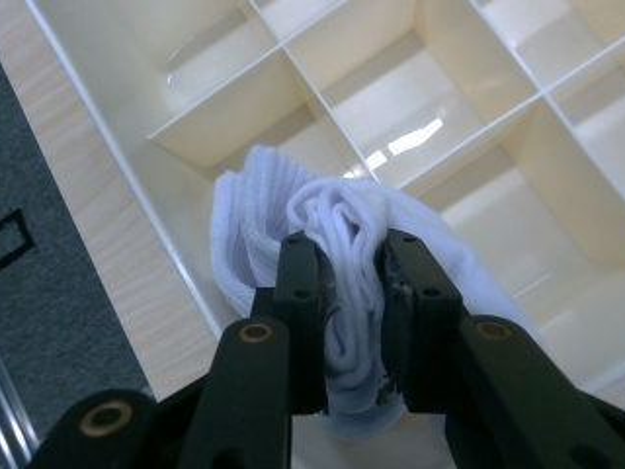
farther item, pixel (467, 110) vs the box at pixel (526, 108)	pixel (467, 110)
farther item, pixel (319, 65) vs pixel (614, 278)	pixel (319, 65)
farther item, pixel (450, 96) vs pixel (170, 204)	pixel (450, 96)
farther item, pixel (446, 301) vs pixel (379, 169)	pixel (379, 169)
